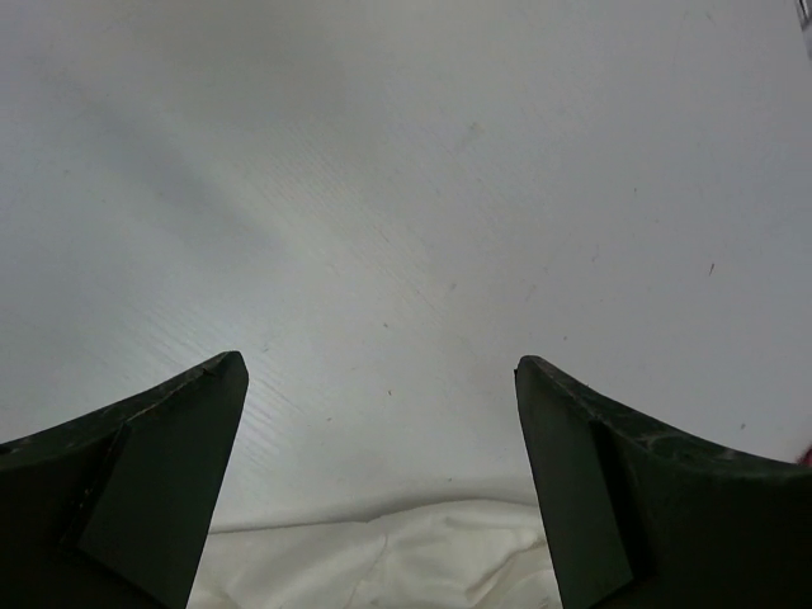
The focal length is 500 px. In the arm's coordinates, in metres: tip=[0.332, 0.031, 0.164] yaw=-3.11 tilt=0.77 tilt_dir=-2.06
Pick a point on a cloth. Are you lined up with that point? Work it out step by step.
Cloth: pixel (463, 555)
Spot straight below the gripper: (274, 283)
Error right in the picture ~ 0.122 m
Error up in the picture ~ -0.210 m
Picture right, in the arm's axes = (cos(yaw), sin(yaw)) = (cos(-3.11), sin(-3.11)) = (-1.000, -0.032)
Picture up, in the arm's axes = (-sin(yaw), cos(yaw)) = (0.032, -1.000)
Move = error right * picture right + error up * picture up = 0.122 * (-1.000, -0.032) + (-0.210) * (0.032, -1.000) = (-0.129, 0.206) m
Goal = tip + move = (0.332, 0.031) + (-0.129, 0.206) = (0.203, 0.237) m
Length of the move = sqrt((-0.129)**2 + 0.206**2) = 0.243 m
Lined up (within 0.02 m)? 0.243 >= 0.02, so no
